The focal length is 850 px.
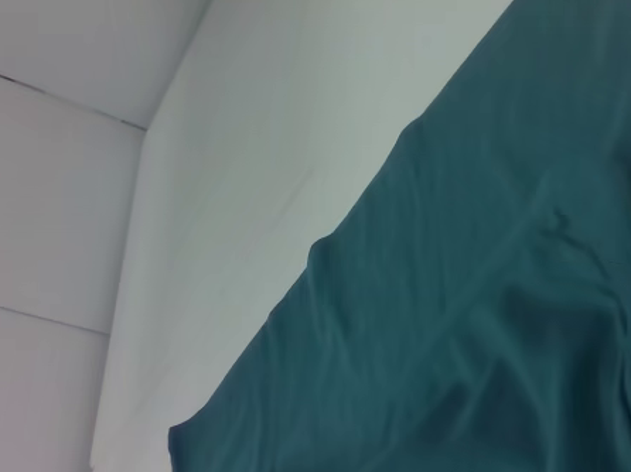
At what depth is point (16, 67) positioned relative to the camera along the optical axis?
134.9 cm

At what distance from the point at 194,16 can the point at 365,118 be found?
759 mm

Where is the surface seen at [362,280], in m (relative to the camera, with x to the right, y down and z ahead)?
(0.028, 0.026, 0.497)

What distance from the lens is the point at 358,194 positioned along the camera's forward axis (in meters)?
0.546

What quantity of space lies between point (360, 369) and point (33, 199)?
3.054 feet

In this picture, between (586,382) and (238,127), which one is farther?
(238,127)

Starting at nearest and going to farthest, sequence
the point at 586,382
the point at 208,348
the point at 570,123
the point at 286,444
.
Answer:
1. the point at 586,382
2. the point at 570,123
3. the point at 286,444
4. the point at 208,348

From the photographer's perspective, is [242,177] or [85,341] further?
[85,341]

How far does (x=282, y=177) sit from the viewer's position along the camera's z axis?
0.705 metres

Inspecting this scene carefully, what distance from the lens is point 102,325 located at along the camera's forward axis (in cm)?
121.7

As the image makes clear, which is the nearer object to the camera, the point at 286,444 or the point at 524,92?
the point at 524,92

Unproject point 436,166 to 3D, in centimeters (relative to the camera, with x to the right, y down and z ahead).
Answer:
(6.5, -3.7, 45.4)

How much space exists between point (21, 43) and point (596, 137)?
3.763 feet

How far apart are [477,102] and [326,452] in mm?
207

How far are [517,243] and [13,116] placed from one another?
44.90 inches

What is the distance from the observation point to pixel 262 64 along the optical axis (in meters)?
0.877

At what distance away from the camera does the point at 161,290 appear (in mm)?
996

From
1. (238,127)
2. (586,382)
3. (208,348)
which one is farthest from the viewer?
(238,127)

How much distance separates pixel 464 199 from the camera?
1.360ft

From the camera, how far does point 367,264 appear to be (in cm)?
49.7

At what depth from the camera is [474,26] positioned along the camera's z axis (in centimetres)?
46.8

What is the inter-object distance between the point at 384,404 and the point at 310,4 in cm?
46.2

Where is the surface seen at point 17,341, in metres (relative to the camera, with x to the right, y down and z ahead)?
(-0.386, 0.137, 1.147)
